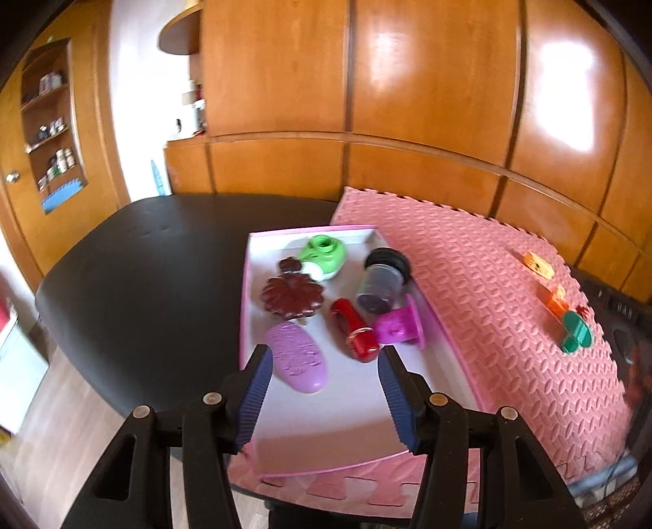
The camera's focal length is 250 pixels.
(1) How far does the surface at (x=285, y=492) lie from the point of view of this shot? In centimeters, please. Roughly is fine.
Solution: 14
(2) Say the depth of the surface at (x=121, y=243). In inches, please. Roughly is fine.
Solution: 18
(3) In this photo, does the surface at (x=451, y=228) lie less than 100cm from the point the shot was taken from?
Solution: yes
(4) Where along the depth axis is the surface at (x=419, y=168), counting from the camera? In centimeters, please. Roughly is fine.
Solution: 49
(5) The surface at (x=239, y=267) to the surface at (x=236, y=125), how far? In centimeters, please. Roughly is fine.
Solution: 41
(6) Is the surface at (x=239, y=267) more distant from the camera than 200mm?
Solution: yes
